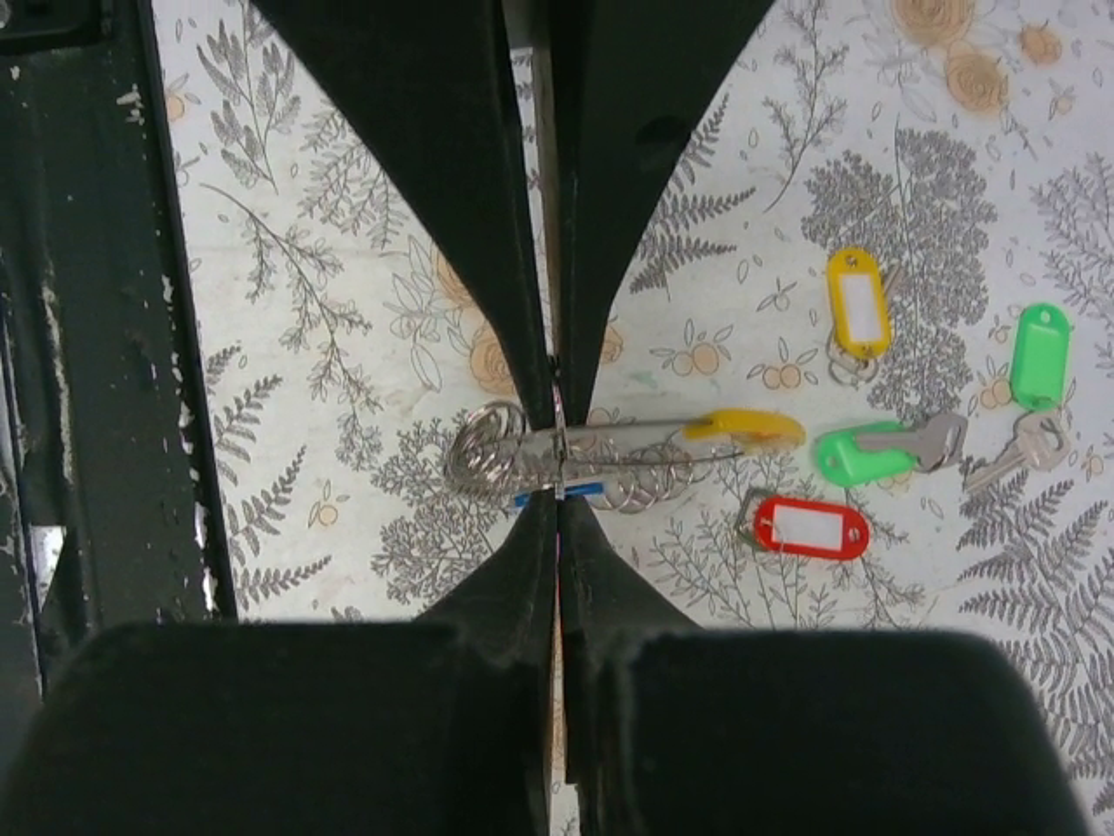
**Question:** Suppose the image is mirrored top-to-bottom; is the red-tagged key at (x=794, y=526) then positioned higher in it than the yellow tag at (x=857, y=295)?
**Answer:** yes

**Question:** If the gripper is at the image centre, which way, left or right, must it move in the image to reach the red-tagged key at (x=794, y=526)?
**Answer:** right

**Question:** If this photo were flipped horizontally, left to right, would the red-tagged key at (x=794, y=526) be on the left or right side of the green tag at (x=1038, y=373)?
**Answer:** right

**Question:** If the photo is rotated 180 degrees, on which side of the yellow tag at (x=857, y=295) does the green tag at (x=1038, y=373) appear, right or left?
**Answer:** left

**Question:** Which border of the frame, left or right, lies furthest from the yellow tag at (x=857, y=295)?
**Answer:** left

